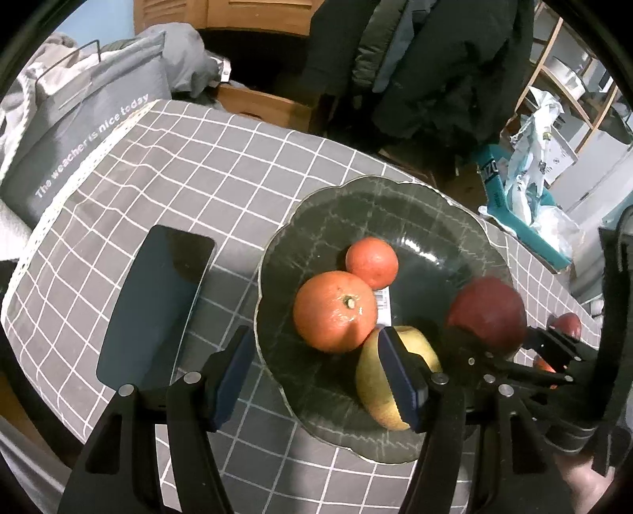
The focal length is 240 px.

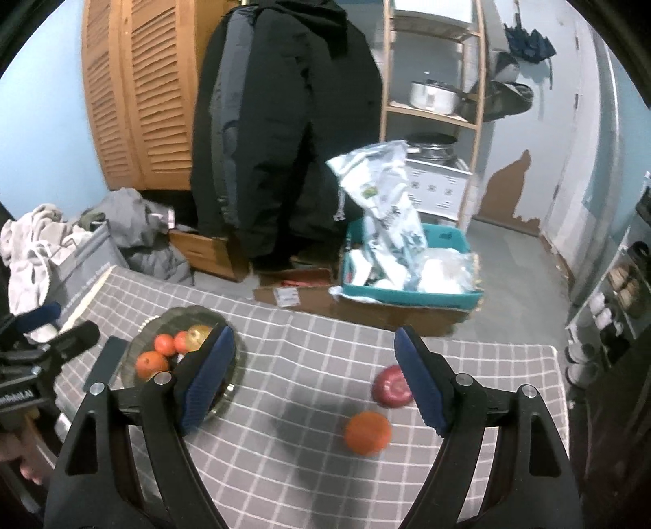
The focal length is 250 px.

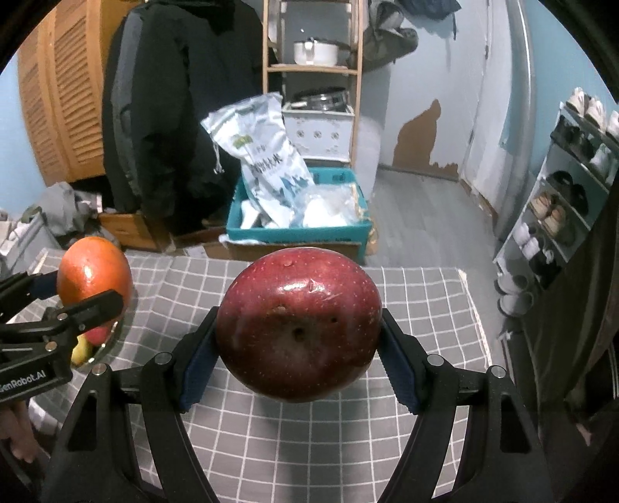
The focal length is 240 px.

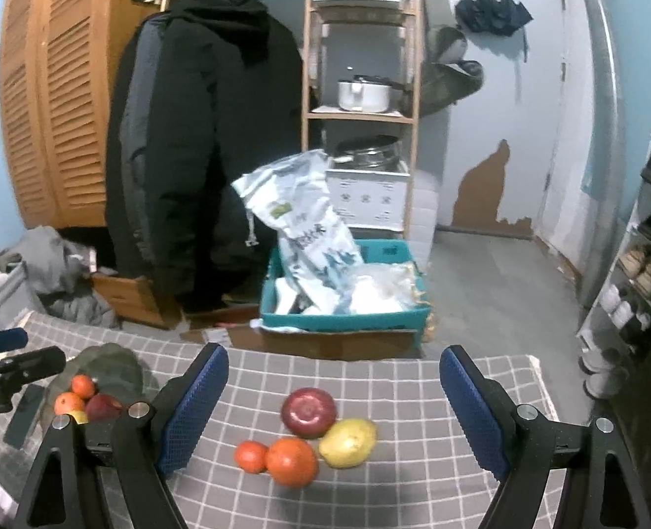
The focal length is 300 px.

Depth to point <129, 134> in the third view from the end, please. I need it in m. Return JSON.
{"answer_m": 0.672}
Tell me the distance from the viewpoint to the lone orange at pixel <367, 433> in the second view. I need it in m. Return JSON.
{"answer_m": 0.267}
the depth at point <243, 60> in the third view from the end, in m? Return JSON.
{"answer_m": 0.437}
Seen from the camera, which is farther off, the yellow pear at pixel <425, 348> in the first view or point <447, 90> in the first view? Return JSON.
{"answer": "point <447, 90> in the first view"}
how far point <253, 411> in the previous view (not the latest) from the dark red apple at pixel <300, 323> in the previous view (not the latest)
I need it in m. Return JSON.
{"answer_m": 0.273}
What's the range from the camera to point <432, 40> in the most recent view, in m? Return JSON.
{"answer_m": 0.613}
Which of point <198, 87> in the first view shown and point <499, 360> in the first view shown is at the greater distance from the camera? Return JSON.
{"answer": "point <198, 87> in the first view shown"}
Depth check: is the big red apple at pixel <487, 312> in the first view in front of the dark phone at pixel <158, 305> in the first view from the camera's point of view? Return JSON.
{"answer": true}
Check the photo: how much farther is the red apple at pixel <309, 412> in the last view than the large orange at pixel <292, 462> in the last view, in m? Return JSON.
{"answer_m": 0.055}
